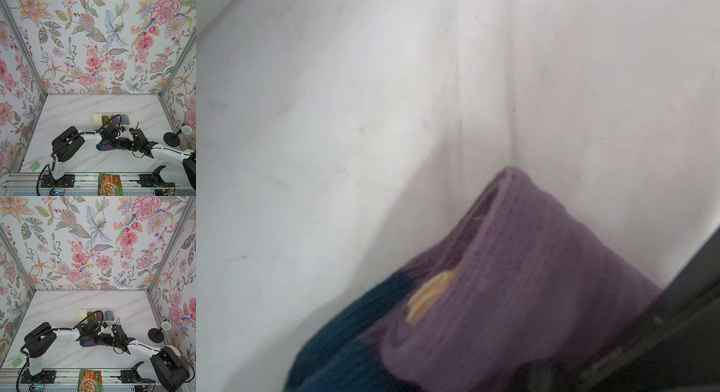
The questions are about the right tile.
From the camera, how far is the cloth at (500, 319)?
Looks like 0.082 meters.
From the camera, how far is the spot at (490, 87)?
Looks like 0.122 meters.
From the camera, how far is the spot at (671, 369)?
Looks like 0.061 meters.
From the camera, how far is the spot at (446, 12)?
Looks like 0.124 meters.
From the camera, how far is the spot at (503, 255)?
Looks like 0.083 meters.
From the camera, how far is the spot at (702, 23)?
Looks like 0.137 meters.
